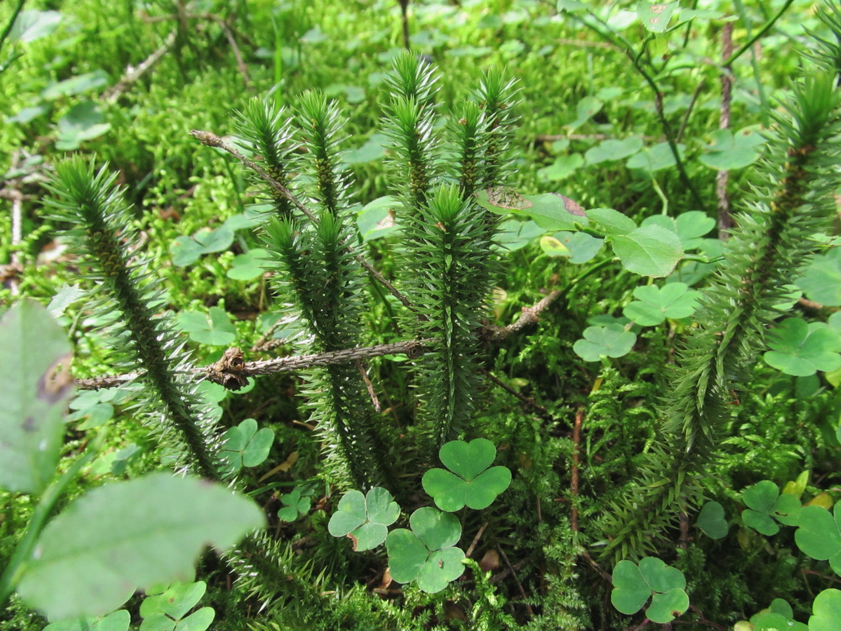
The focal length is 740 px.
* **lens-to-bare woody stem seen at x=243, y=369 distance (m):** 0.19
* **the spot at x=292, y=249 depth (m):** 0.19
* **the spot at x=742, y=286 z-depth (m):** 0.17
* **lens-to-spot at x=299, y=269 distance (m):** 0.19
